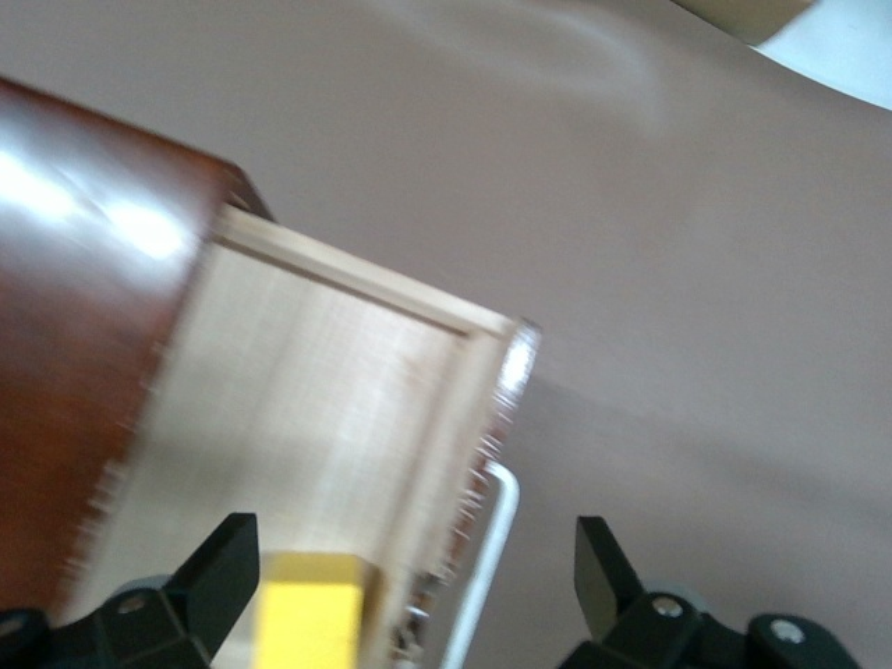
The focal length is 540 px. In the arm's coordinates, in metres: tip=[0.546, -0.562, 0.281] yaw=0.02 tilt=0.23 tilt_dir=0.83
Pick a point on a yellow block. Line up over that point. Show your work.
Yellow block: at (311, 591)
Where the gripper would land: (390, 463)
Gap right in the image ≈ -0.046 m
Gap up in the image ≈ -0.066 m
Image right, in the arm's axes = (cos(yaw), sin(yaw)) = (cos(0.02), sin(0.02)) = (1.000, 0.020)
Image up, in the arm's axes = (-sin(yaw), cos(yaw)) = (-0.020, 1.000)
Move = gap right × image right + gap up × image up = -0.046 × (1.000, 0.020) + (-0.066) × (-0.020, 1.000) = (-0.045, -0.067) m
Target = tip + move = (0.546, -0.562) + (-0.045, -0.067) = (0.501, -0.629) m
Distance to move = √((-0.045)² + (-0.067)²) = 0.081 m
Already lined up (within 0.02 m)? 0.081 ≥ 0.02, so no
